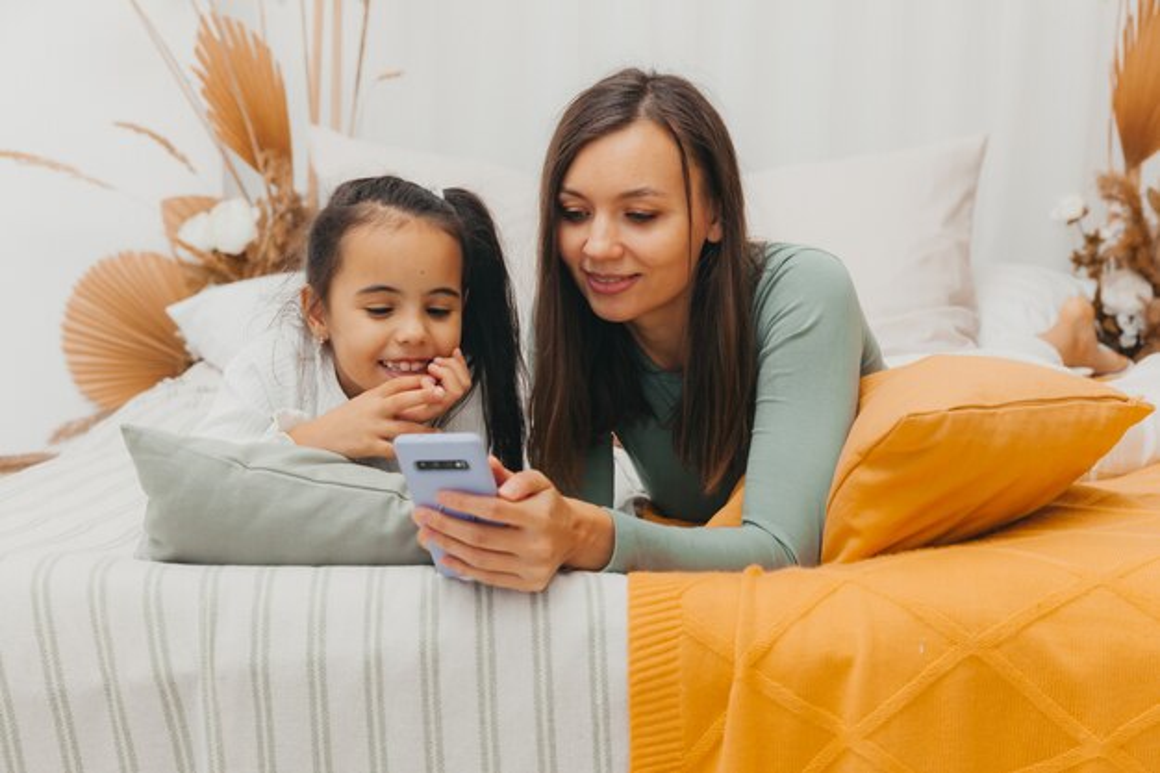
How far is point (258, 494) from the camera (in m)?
1.039
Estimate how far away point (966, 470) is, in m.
1.075
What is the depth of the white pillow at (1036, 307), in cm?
237.1
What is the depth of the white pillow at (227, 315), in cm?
220.5
